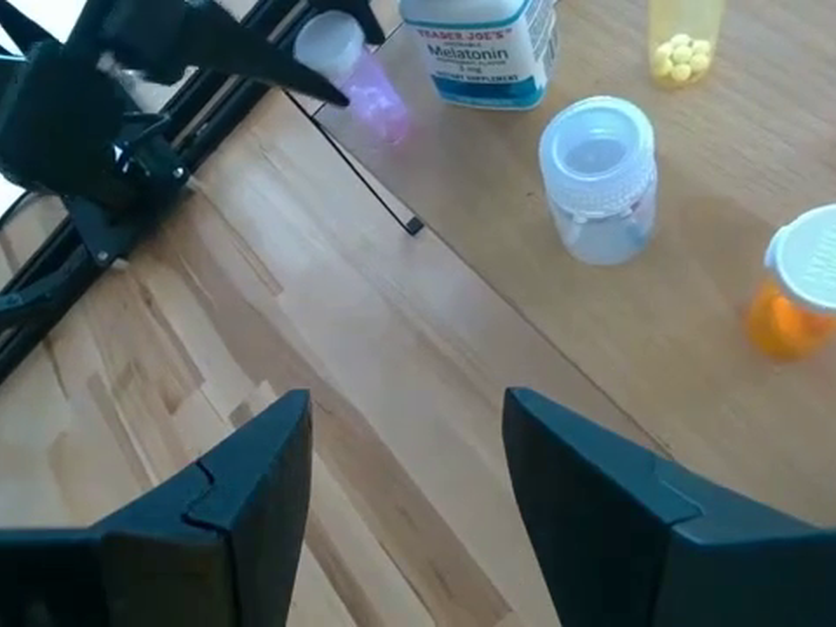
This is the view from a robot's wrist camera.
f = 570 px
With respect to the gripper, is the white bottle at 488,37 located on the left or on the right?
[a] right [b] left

[a]

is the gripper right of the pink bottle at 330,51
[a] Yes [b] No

[a]

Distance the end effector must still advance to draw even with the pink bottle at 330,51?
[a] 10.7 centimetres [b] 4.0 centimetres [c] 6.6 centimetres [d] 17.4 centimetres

[d]

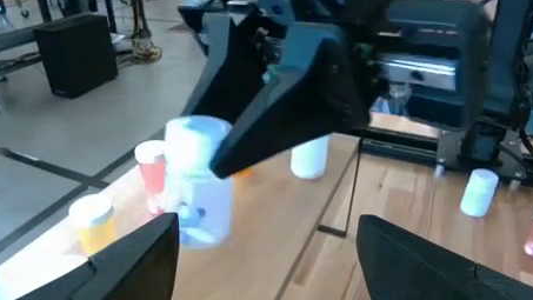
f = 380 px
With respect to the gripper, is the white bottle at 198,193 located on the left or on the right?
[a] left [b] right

[a]

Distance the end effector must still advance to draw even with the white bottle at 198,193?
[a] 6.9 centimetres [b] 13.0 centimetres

[a]

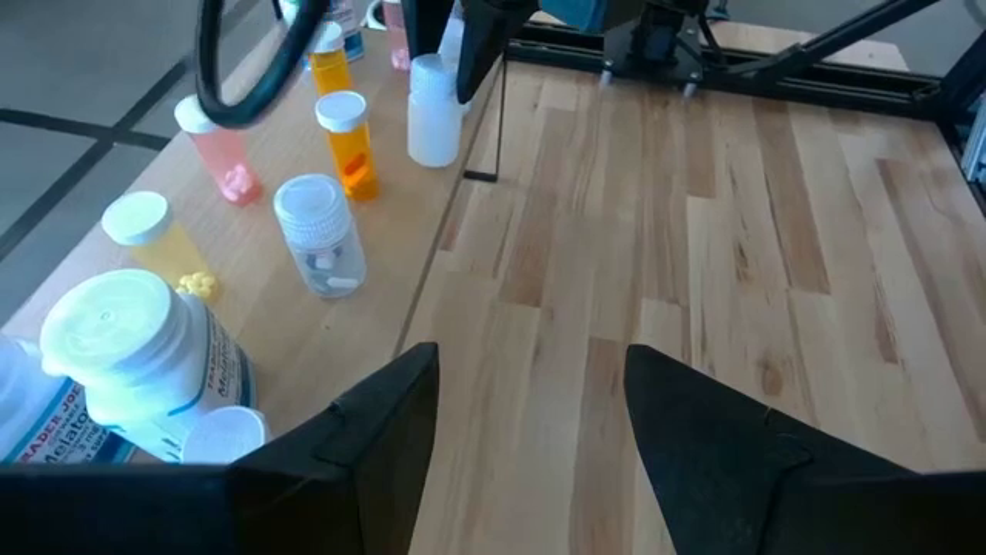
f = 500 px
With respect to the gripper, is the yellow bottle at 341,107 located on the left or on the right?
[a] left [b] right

[a]

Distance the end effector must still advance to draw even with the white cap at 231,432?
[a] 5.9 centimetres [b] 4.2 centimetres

[b]

